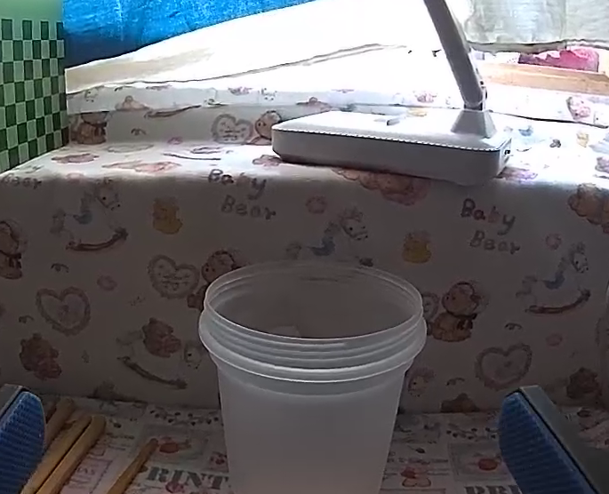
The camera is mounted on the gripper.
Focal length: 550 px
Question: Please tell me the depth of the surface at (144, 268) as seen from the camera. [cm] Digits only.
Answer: 29.3

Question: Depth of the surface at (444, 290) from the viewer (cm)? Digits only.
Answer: 29.5

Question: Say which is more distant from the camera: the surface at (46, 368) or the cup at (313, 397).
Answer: surface at (46, 368)

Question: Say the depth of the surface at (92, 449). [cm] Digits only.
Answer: 27.5

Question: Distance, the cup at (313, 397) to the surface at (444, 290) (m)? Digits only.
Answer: 0.124

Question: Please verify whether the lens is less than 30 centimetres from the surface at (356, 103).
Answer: No.

